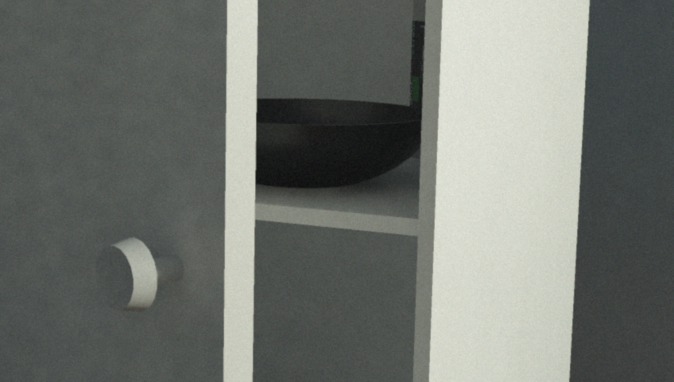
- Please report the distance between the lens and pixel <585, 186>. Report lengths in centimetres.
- Approximately 186.8 cm
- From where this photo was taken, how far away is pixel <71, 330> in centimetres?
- Approximately 55.6 cm
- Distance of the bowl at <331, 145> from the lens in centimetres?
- Approximately 63.1 cm
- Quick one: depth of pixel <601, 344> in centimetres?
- Approximately 183.2 cm
